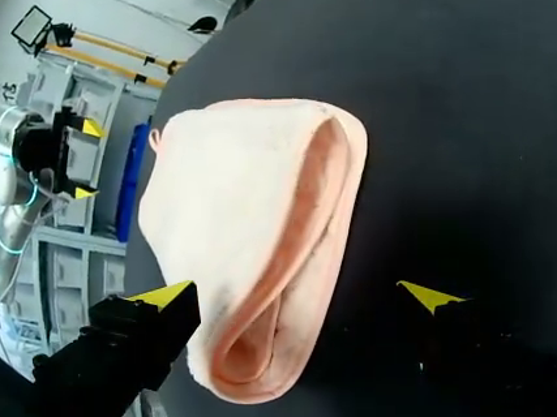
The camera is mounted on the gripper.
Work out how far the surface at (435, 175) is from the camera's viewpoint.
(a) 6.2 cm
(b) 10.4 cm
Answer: b
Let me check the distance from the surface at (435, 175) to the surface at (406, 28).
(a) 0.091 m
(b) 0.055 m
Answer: a
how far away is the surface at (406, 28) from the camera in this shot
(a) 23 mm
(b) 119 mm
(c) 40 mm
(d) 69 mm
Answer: b
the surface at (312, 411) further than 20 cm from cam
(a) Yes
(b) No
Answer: b
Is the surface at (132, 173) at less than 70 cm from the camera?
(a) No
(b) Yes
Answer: a
